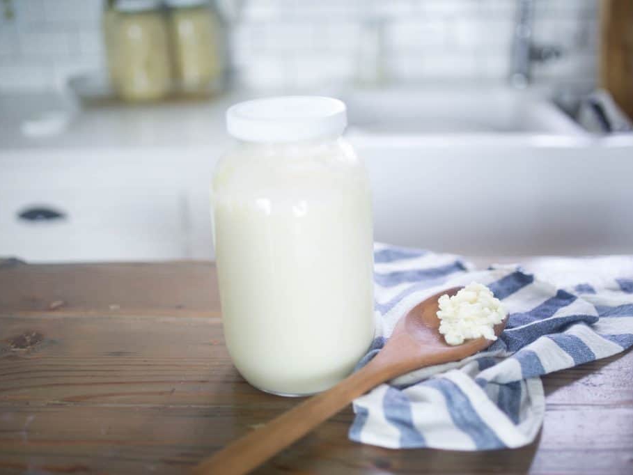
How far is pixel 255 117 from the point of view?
1.92 feet

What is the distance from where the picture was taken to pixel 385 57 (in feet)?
6.91

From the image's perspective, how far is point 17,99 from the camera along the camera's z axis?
7.01ft

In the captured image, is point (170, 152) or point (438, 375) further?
point (170, 152)

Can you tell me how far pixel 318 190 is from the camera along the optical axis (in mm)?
580

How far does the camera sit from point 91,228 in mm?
1650

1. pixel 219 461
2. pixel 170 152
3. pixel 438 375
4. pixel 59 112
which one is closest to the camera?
pixel 219 461

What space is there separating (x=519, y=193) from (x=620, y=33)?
26.2 inches

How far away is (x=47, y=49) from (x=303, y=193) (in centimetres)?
191

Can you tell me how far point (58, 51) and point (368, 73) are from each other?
1004 mm

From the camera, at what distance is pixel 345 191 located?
60 cm

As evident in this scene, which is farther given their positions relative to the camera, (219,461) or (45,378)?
(45,378)

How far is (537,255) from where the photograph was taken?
1.59m

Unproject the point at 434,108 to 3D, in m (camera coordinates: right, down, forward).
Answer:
(0.35, -0.39, 2.00)

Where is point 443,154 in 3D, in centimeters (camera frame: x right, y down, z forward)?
(29, -19, 151)

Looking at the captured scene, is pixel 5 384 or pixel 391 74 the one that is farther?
pixel 391 74

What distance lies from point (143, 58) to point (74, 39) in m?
0.40

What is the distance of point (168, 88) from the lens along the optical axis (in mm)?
2003

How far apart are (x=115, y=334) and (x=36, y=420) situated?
17 centimetres

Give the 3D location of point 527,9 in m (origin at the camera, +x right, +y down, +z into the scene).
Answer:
(0.60, -0.65, 1.90)

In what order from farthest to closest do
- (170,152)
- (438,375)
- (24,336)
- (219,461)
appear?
(170,152), (24,336), (438,375), (219,461)

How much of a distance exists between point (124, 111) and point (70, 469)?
1.51m

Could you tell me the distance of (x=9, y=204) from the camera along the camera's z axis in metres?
1.65
